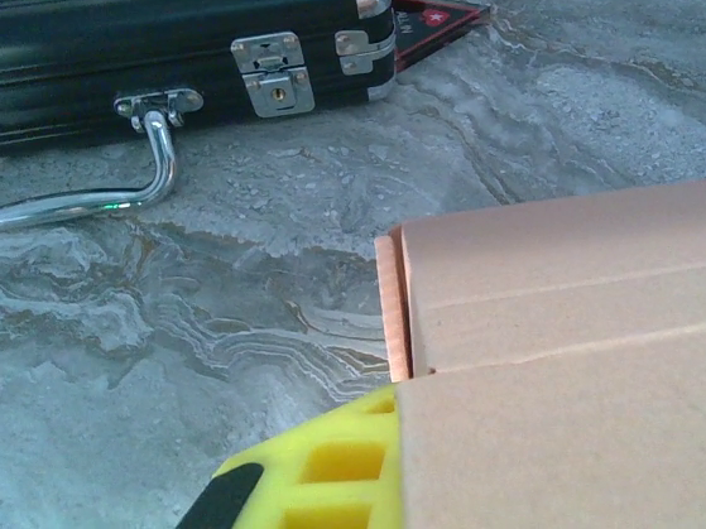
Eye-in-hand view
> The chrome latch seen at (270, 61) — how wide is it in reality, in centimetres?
2.7
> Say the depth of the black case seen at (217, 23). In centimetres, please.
18.9
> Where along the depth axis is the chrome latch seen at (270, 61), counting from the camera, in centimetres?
20.1
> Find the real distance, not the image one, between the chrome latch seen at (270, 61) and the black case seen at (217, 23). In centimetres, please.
2.4
